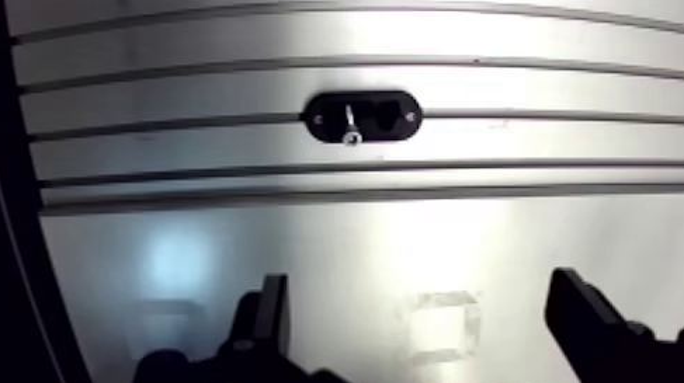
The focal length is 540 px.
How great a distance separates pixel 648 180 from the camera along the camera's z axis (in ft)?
1.728

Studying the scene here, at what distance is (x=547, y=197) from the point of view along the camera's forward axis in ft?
1.701

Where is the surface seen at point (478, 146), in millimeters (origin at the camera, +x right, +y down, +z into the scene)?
(130, -43, 502)

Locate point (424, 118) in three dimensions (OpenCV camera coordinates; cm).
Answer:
(7.6, -6.7, 49.0)

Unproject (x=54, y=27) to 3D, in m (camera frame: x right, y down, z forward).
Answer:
(-0.263, -0.156, 0.430)

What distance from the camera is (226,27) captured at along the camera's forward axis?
446mm

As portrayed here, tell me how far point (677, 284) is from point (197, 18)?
0.617m

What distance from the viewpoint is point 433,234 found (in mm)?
529

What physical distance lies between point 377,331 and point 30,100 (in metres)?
0.435

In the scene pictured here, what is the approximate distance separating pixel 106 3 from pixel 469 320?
1.608 ft

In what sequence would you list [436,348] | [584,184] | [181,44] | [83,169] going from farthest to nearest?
[436,348]
[584,184]
[83,169]
[181,44]

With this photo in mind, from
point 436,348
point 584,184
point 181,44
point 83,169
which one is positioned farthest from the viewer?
point 436,348

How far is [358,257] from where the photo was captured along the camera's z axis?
53.4 cm

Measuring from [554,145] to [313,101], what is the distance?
0.239 m

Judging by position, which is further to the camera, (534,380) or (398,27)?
(534,380)

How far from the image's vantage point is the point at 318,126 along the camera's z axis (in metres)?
0.476

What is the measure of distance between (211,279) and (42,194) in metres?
0.201

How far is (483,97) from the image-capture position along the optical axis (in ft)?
1.587

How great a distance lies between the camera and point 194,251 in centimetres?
51.7

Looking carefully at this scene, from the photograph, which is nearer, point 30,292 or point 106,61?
point 106,61

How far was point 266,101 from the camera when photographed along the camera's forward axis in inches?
18.71

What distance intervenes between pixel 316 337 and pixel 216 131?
246 millimetres
